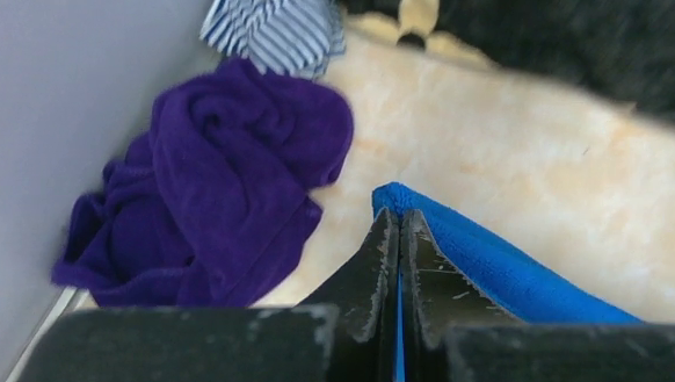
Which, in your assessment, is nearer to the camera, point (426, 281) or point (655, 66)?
point (426, 281)

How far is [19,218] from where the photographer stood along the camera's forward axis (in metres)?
0.406

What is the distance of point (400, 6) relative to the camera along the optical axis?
428 millimetres

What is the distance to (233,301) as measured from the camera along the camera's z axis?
0.402 metres

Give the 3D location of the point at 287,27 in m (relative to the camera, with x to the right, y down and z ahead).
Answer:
(-0.042, -0.140, 0.429)

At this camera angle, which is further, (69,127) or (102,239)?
(102,239)

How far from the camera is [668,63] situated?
0.350 meters

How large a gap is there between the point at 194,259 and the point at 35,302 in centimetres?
15.9

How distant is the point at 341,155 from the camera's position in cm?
43.7

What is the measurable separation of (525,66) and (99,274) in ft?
1.263

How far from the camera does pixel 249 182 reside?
40.9 centimetres

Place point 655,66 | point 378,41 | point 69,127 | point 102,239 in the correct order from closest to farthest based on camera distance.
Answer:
point 655,66 → point 69,127 → point 102,239 → point 378,41

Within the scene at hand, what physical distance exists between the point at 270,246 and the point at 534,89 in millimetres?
279

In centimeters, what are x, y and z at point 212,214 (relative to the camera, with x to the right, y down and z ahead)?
(-9.2, 1.7, 39.3)

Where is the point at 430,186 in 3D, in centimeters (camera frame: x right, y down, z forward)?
(8.3, -0.4, 43.6)

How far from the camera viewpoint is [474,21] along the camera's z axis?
403 mm

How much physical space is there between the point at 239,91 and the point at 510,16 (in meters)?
0.229

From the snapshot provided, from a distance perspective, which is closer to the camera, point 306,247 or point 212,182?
point 212,182

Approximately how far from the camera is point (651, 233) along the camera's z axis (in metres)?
0.406

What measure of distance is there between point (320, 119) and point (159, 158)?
5.34 inches

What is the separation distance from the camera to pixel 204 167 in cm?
40.1

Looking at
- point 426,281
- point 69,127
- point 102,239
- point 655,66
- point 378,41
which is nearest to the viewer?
point 426,281

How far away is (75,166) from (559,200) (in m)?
0.407
